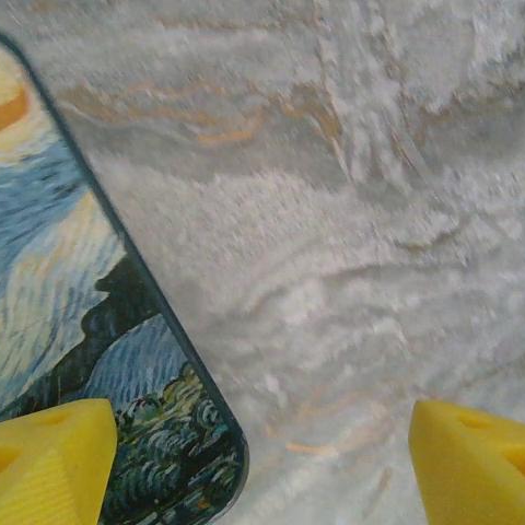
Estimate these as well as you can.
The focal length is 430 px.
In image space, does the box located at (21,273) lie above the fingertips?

Yes.

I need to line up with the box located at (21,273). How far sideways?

Around 9.0 centimetres left.

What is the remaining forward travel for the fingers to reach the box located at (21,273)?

7.2 centimetres more.

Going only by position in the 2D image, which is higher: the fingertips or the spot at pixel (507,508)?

In the 2D image, the fingertips appear higher than the spot at pixel (507,508).

